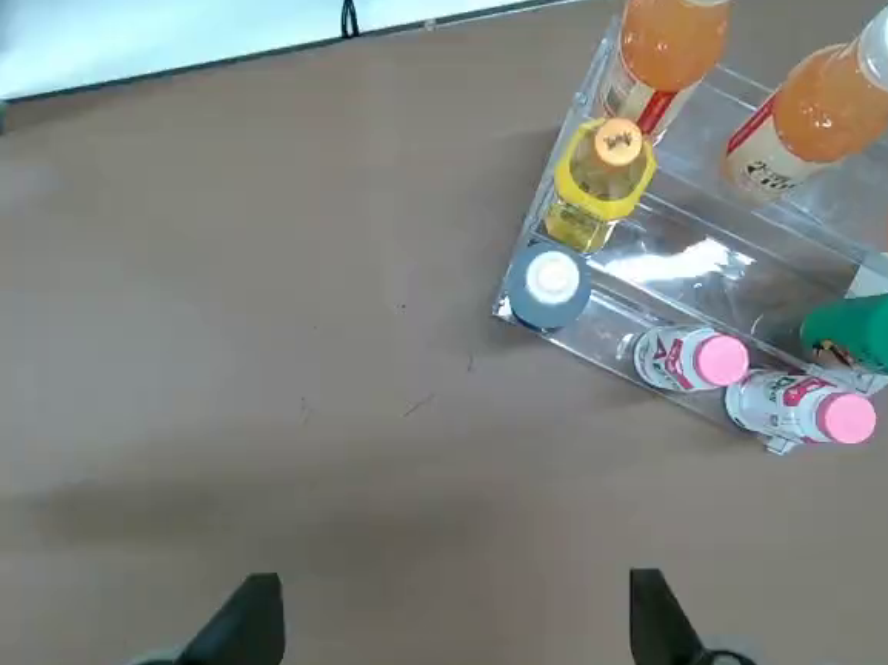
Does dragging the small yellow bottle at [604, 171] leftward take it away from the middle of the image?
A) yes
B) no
B
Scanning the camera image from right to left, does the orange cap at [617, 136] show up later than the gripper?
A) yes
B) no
B
